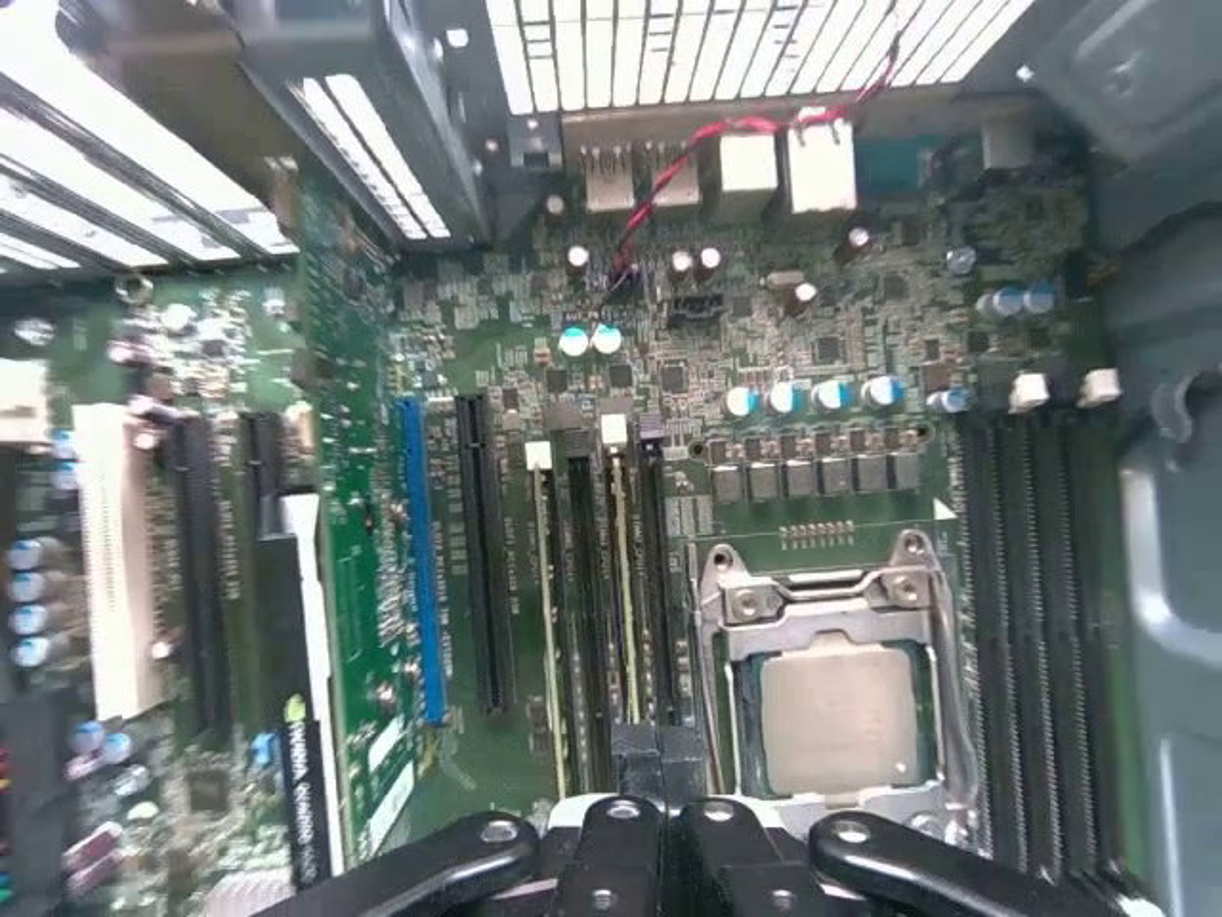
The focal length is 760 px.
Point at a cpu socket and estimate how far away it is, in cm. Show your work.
Location: (835, 677)
Edge pixels: (702, 704), (963, 683)
Size in pixels = sqrt((963 - 702)^2 + (704 - 683)^2) = 262 px
Physical size: about 7.5 cm
Depth = focal length * physical size / size in pixels = 760 * 7.5 / 262 = 21.8 cm
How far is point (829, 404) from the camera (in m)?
0.213
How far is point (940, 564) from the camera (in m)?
0.221
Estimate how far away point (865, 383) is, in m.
0.220
